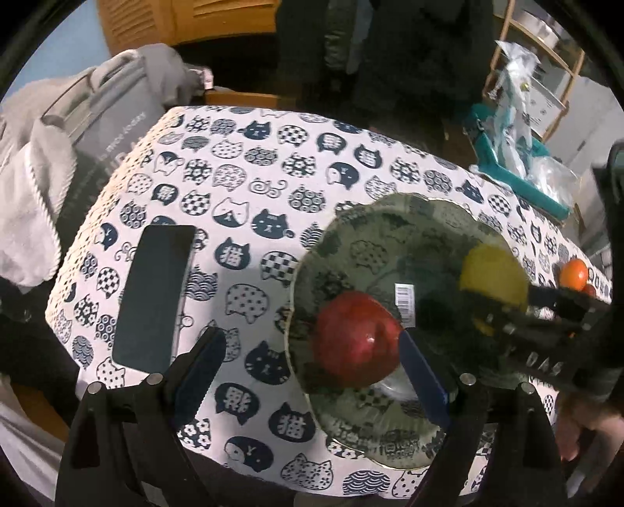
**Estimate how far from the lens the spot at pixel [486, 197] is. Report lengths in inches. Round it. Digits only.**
10

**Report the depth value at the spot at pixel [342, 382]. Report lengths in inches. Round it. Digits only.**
6

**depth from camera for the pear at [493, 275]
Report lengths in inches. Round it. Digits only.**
5

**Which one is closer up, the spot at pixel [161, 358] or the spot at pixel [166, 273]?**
spot at pixel [161, 358]

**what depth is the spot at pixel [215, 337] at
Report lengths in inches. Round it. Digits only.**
4

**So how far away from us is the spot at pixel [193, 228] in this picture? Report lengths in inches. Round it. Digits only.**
9

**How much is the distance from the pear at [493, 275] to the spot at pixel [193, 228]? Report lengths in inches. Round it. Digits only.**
11

